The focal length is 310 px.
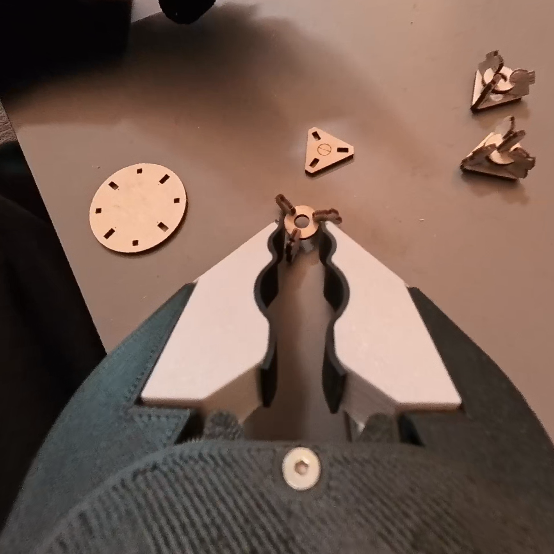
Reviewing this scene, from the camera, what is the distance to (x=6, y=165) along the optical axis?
23.6 cm

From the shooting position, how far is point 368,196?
161mm

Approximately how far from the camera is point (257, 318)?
3.32 inches

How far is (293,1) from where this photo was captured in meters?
0.198

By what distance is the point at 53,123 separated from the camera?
0.657ft

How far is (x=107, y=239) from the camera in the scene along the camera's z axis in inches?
6.82

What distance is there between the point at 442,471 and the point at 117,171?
0.650 feet

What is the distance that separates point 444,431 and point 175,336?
0.204 feet

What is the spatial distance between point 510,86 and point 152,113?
0.678 feet

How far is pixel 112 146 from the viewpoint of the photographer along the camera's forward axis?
190 millimetres

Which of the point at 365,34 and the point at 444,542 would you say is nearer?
the point at 444,542

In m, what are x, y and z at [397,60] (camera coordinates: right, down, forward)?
(0.075, -0.136, 0.177)

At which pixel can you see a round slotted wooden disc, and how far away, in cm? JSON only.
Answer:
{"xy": [138, 209], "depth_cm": 17.5}

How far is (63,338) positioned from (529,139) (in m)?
0.261

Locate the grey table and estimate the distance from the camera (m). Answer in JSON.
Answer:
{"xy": [456, 282], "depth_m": 0.145}

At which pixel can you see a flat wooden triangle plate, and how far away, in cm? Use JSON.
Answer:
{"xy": [328, 151], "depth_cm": 16.8}

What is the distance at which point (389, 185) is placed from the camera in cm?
16.1

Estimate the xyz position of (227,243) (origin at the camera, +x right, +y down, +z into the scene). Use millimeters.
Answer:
(-25, -20, 167)
